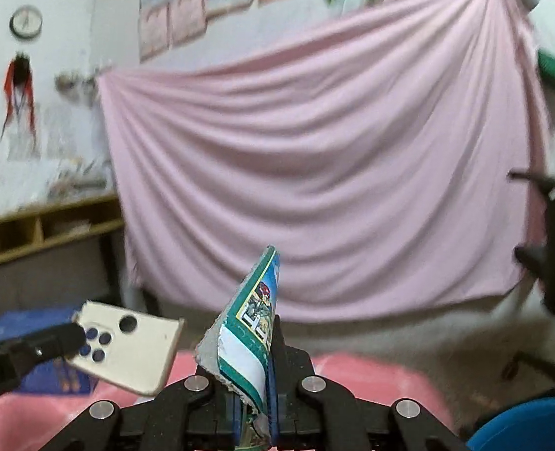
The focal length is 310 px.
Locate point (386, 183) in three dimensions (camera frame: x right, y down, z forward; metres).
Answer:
(0.351, -0.139, 0.936)

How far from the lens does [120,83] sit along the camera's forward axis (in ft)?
3.845

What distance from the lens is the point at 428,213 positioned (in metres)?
0.895

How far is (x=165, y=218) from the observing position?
46.99 inches

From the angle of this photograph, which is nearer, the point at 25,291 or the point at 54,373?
the point at 54,373

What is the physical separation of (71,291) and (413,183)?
155.8cm

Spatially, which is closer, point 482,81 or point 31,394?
point 31,394

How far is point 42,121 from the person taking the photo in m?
1.078

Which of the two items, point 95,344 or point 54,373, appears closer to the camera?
point 95,344

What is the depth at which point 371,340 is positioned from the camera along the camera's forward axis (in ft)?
3.503

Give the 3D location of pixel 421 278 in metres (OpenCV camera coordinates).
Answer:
(0.484, 0.169, 0.934)

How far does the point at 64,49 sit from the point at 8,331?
5.300 ft

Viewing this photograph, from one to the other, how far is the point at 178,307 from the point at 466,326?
49.20 inches

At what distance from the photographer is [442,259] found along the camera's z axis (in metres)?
0.901

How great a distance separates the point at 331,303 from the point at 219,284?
437 mm

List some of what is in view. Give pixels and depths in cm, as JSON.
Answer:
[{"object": "torn green wrapper", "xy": [252, 336], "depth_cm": 9.2}]

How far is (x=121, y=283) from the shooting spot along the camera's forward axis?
1470mm

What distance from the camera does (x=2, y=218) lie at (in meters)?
0.689
